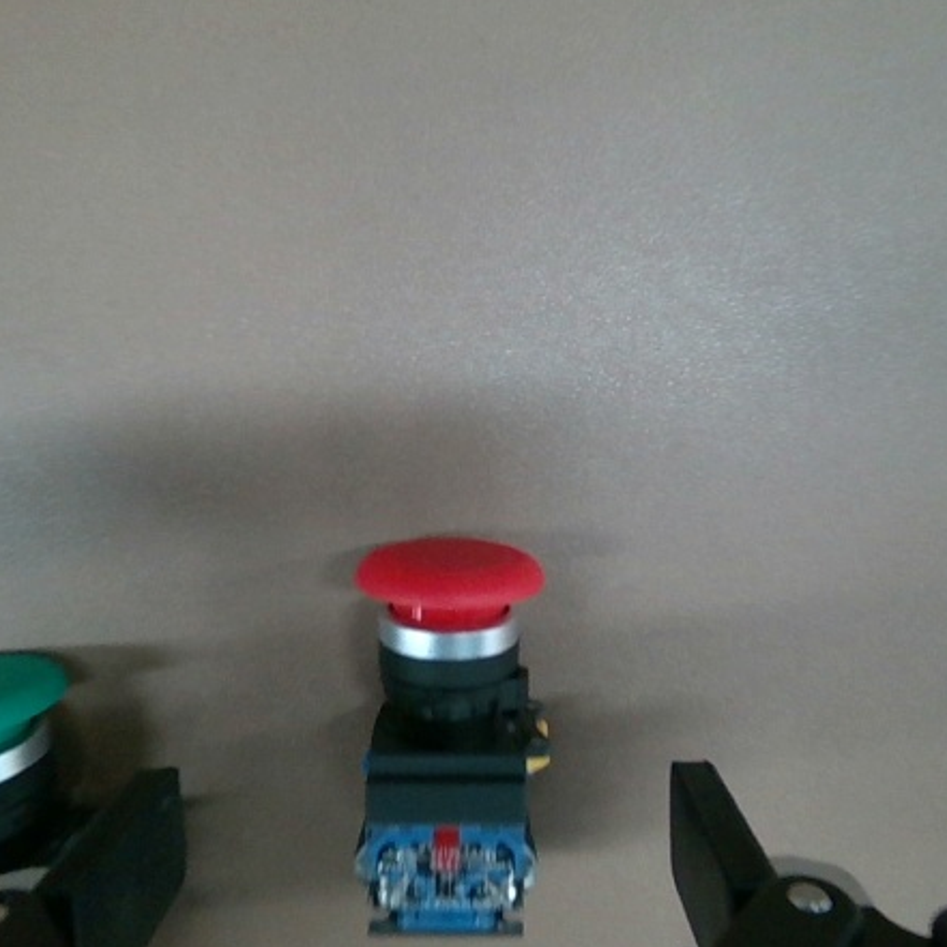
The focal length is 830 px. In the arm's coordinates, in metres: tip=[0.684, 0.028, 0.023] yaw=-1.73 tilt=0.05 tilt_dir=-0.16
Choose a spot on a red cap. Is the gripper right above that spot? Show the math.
Red cap: at (441, 583)
Going straight down, the gripper lands at: (428, 767)
Offset right in the image: about 0.003 m
Offset up in the image: about 0.037 m
Image right, in the arm's axes = (cos(yaw), sin(yaw)) = (cos(-1.73), sin(-1.73)) = (-0.159, -0.987)
Image up, in the arm's axes = (-sin(yaw), cos(yaw)) = (0.987, -0.159)
Move = offset right * image right + offset up * image up = 0.003 * (-0.159, -0.987) + 0.037 * (0.987, -0.159) = (0.036, -0.009) m
New position = tip + move = (0.684, 0.028) + (0.036, -0.009) = (0.720, 0.019) m
Distance to move = sqrt(0.036^2 + (-0.009)^2) = 0.037 m
Lined up (within 0.02 m)? 0.037 >= 0.02, so no
